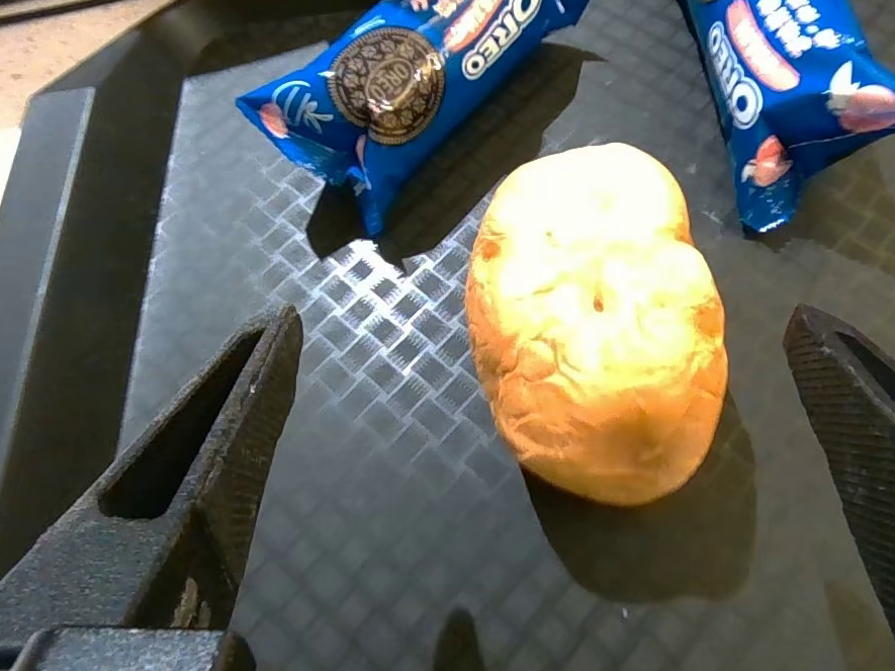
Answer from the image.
the bread roll measured length (cm):
8.6
Euclidean distance the black tray to the bread roll (cm):
17.6
the bread roll_width (cm):
5.8
larger camera distance the black tray or the bread roll:
black tray
